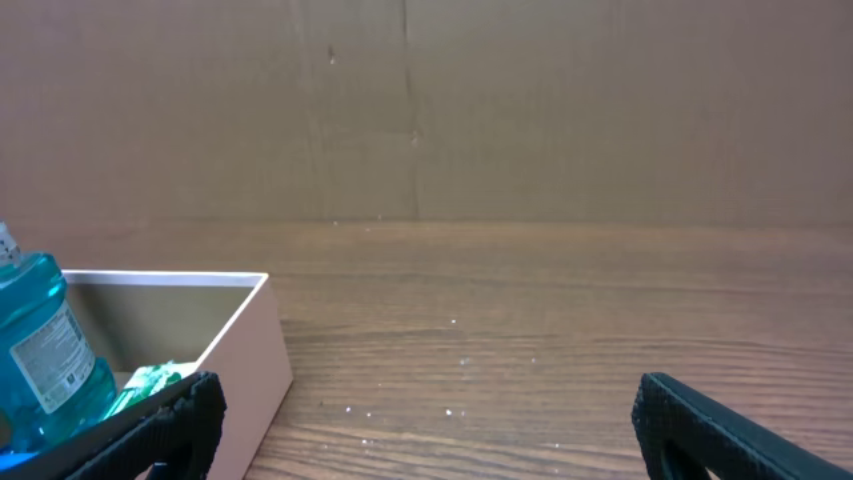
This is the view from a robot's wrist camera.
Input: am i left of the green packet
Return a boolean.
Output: False
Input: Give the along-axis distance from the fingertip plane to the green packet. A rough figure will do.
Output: 0.18 m.
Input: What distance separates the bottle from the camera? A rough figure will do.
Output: 0.29 m.
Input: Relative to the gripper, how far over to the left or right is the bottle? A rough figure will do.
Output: 0.24 m to the left.
